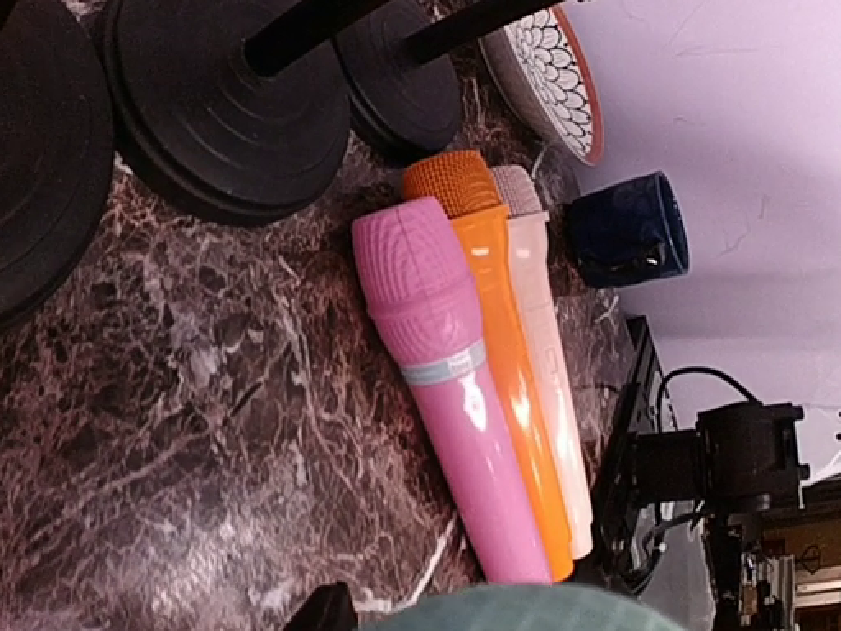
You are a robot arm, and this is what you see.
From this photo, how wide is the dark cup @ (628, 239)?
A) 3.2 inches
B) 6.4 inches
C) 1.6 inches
A
